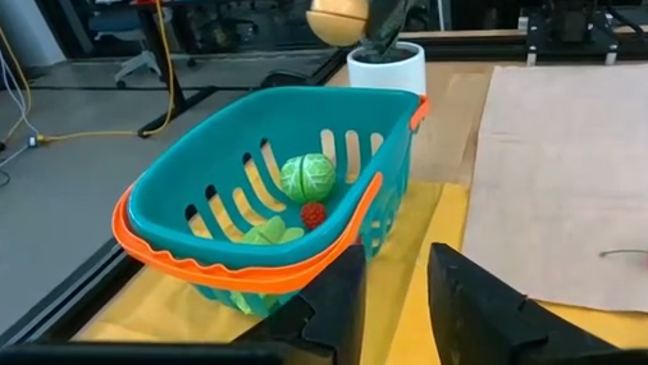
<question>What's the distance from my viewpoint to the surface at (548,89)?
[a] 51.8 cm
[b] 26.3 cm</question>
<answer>[a] 51.8 cm</answer>
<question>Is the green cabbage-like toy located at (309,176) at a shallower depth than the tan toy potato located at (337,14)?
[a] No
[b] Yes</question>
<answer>[a] No</answer>
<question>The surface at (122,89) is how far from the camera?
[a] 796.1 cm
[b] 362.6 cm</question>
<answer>[b] 362.6 cm</answer>
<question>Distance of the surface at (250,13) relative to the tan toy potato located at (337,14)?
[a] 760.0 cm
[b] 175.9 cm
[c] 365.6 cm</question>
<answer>[c] 365.6 cm</answer>
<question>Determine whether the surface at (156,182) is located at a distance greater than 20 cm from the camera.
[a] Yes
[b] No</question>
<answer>[a] Yes</answer>
